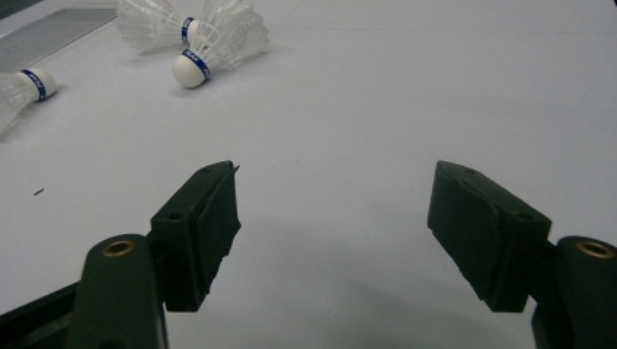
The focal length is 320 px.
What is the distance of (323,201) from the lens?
15.9 centimetres

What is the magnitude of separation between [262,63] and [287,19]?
9.2 cm

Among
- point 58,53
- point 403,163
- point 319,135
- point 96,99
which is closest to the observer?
point 403,163

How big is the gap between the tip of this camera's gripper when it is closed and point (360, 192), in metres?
0.050

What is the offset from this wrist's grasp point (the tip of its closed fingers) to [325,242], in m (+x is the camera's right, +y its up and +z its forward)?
(-0.001, -0.024, 0.030)

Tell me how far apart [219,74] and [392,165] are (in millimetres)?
176

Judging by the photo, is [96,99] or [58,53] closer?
[96,99]

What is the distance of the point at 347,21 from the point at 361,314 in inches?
10.84

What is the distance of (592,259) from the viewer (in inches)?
2.44

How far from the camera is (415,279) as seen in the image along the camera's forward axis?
0.125m

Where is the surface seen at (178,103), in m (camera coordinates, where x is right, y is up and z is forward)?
(-0.101, 0.055, 0.245)

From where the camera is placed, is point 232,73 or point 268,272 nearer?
point 268,272

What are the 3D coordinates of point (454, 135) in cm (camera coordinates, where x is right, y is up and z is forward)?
(8.2, 2.2, 17.7)

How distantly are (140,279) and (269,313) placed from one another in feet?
0.264

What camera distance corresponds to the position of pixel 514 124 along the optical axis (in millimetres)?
177

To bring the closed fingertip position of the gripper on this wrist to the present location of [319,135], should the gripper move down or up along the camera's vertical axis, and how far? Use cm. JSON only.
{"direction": "up", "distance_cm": 3.0}

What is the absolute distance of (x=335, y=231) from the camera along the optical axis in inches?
5.73

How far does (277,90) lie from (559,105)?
179 mm

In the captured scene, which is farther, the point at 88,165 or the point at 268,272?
the point at 88,165

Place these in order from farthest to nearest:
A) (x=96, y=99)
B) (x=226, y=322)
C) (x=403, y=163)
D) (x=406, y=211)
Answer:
(x=96, y=99)
(x=403, y=163)
(x=406, y=211)
(x=226, y=322)

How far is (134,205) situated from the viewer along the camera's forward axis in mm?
177

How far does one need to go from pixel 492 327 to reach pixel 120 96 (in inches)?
11.82

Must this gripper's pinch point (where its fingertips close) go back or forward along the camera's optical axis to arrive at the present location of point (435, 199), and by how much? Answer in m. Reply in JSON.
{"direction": "back", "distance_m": 0.017}

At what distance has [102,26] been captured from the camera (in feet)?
1.329

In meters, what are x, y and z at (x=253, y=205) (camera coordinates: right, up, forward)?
(-0.028, -0.016, 0.164)

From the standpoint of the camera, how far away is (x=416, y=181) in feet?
0.522

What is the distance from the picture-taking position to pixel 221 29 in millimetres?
245
